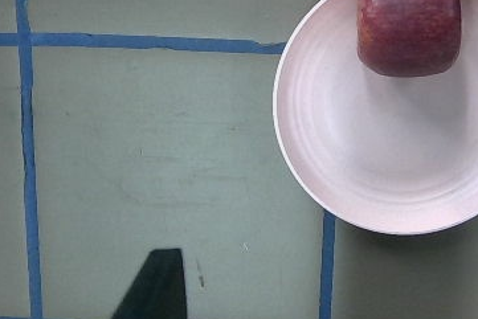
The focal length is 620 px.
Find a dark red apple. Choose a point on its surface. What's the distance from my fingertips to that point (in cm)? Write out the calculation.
Where the fingertips would meet: pixel (369, 263), depth ≈ 15.9 cm
Dark red apple: pixel (409, 5), depth ≈ 38.3 cm
Forward = object depth - fingertip depth = 38.3 - 15.9 = 22.4 cm
Right of the fingertips ≈ 4.1 cm
Down from the fingertips ≈ -10.5 cm
Total distance = √(forward² + right² + down²) = √(22.4² + 4.1² + (-10.5)²) = 25.1 cm
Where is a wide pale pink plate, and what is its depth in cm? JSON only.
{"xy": [403, 155], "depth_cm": 47.6}
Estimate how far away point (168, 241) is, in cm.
50.1
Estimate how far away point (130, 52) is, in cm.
47.1
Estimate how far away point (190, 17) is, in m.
0.466
